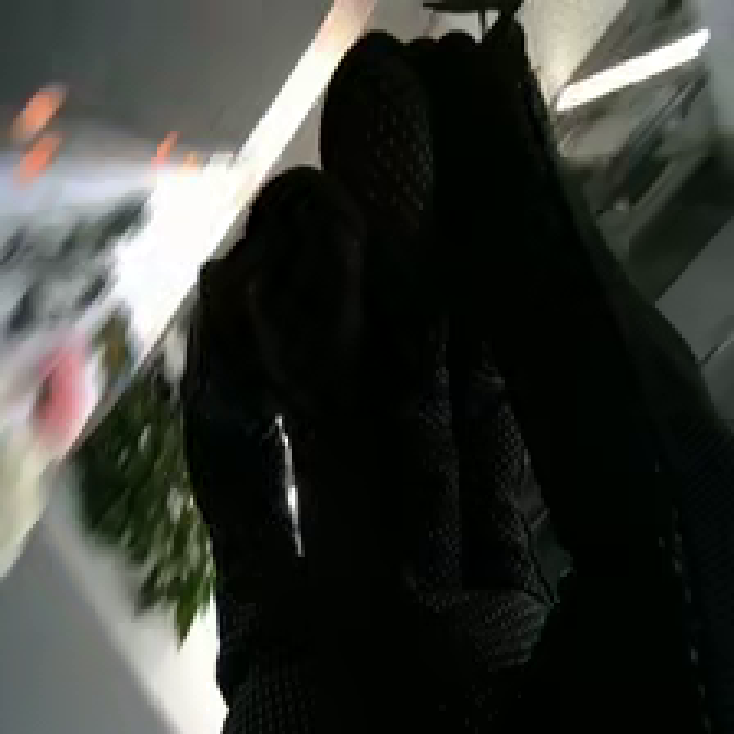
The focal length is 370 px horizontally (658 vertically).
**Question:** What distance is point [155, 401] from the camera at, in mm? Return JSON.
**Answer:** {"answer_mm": 2405}

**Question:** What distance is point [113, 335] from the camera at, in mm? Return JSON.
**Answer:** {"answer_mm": 307}

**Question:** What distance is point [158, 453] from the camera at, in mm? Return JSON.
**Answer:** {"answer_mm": 2376}

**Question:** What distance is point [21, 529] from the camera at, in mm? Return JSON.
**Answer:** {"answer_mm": 259}

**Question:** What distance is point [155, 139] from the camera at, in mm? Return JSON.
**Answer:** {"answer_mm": 209}

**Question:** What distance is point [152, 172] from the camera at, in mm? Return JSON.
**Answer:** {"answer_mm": 225}

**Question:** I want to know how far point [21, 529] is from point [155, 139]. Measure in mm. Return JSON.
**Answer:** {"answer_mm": 191}

